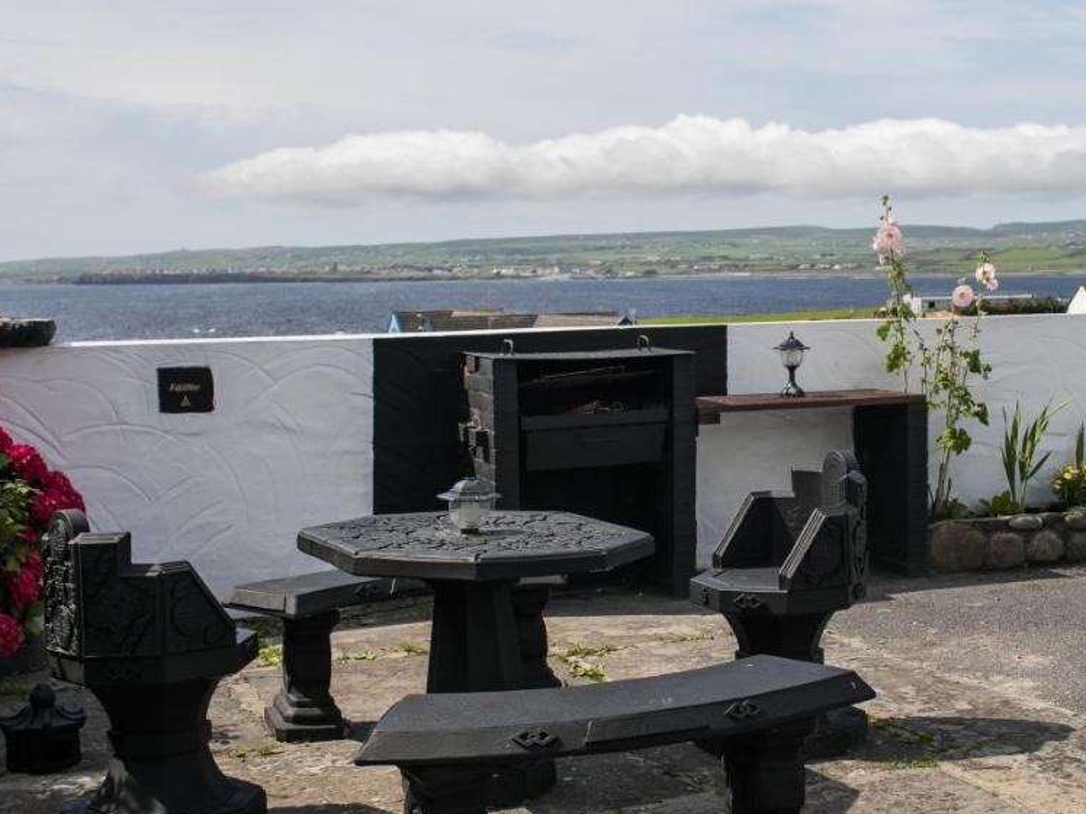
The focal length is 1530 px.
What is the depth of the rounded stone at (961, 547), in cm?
869.5
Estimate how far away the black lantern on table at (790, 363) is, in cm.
879.7
